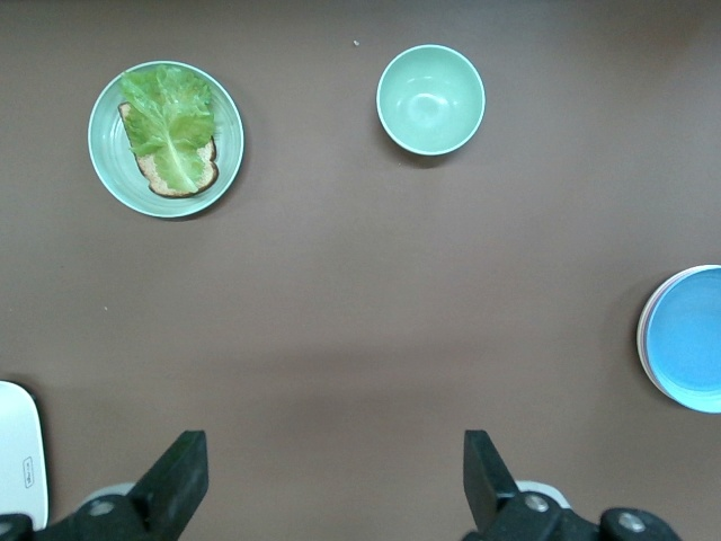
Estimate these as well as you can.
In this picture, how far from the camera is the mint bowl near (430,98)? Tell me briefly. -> Looks like 57.1 centimetres.
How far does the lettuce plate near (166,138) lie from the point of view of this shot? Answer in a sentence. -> The depth is 56.0 centimetres.
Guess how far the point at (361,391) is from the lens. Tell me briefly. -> Estimated at 61.0 centimetres.
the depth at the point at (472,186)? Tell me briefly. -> About 59.6 centimetres.
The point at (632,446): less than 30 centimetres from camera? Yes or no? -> no
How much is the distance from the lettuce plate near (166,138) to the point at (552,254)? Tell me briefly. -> Around 53.9 centimetres, point to point.
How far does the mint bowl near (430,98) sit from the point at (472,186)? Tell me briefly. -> Roughly 12.8 centimetres.
